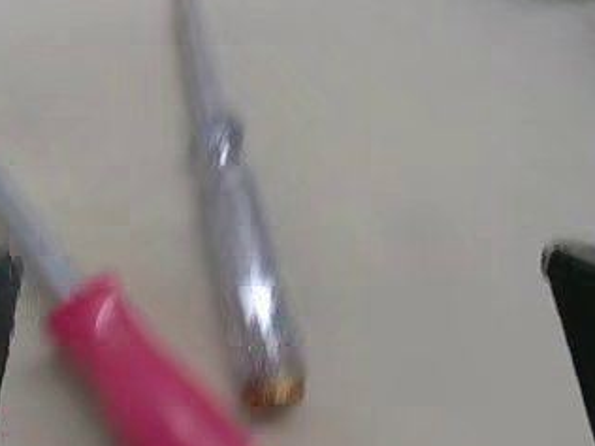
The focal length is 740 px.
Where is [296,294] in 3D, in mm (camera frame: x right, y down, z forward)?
(-1, 16, 170)

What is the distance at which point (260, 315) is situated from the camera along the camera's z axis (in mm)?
167

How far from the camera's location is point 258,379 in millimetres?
160

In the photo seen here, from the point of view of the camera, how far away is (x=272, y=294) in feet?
0.557

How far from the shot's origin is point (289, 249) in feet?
0.575

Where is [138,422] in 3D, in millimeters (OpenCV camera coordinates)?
(-32, 40, 143)

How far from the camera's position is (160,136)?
0.615 ft

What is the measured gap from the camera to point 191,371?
0.159 m

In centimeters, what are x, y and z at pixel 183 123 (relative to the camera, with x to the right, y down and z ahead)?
(-3.0, -2.6, 19.0)

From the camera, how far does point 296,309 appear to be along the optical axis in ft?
0.552

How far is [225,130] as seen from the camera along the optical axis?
0.621 ft

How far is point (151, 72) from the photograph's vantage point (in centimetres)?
19.6
